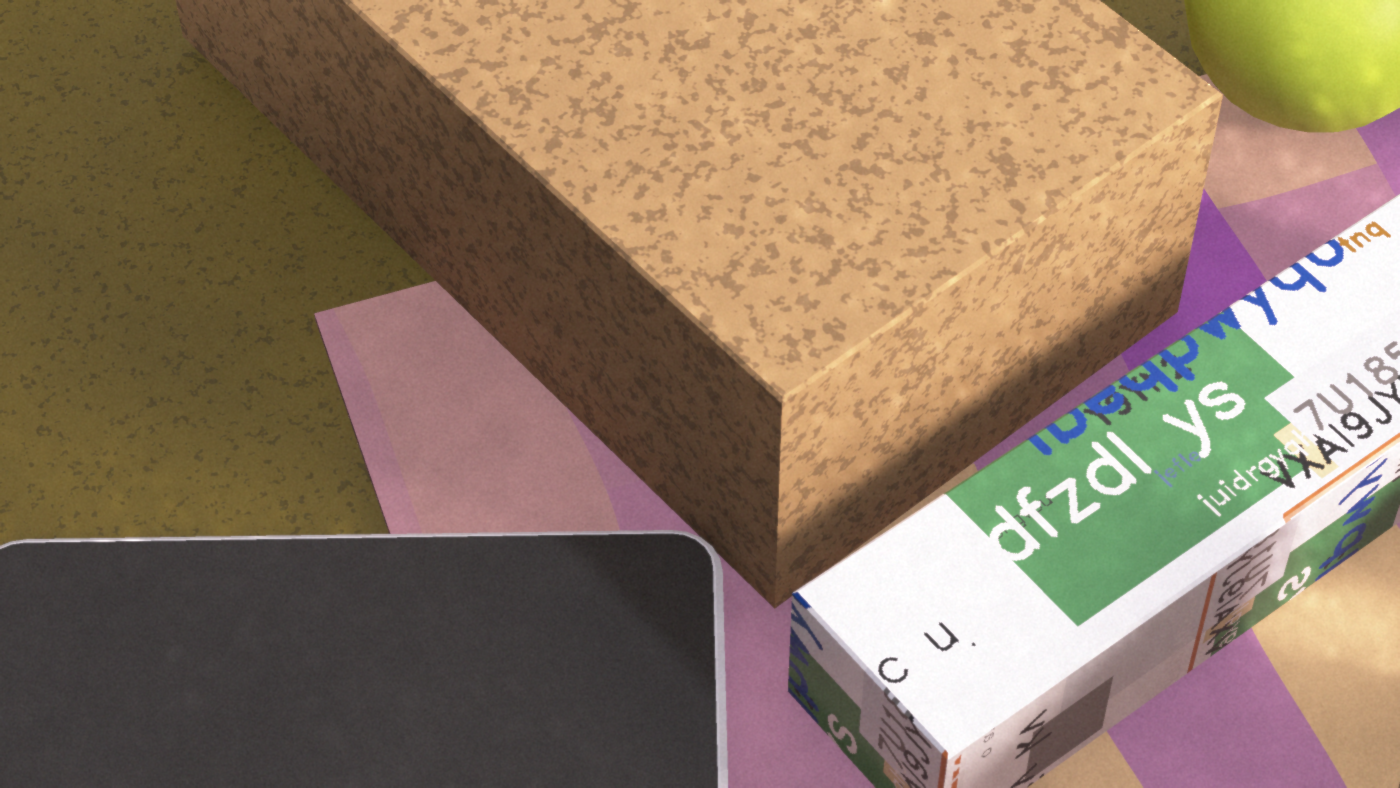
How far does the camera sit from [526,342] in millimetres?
645

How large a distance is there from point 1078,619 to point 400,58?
0.182m

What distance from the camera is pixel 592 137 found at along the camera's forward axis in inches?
23.53

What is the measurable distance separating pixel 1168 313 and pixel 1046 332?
5.1cm

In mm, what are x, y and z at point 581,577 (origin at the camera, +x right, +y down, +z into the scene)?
(-25, 38, 612)

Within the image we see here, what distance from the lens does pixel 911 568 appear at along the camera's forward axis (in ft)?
1.893

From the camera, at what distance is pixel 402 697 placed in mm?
595

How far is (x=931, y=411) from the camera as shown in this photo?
1.991 feet

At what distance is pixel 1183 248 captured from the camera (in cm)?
64.2

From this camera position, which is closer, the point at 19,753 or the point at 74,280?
the point at 19,753

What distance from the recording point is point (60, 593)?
610 millimetres

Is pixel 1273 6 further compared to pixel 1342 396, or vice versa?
pixel 1273 6

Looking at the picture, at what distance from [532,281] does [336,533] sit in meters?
0.069

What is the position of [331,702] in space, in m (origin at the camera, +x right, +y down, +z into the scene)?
(-0.074, 0.062, 0.594)

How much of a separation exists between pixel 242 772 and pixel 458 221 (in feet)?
0.427

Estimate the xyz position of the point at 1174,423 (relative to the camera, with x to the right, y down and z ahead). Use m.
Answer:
(0.096, 0.006, 0.598)

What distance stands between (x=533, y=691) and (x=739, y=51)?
139 mm

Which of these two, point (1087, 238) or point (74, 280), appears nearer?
point (1087, 238)

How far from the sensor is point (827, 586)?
1.885 feet

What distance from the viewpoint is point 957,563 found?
578 mm

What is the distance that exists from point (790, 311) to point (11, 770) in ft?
0.589
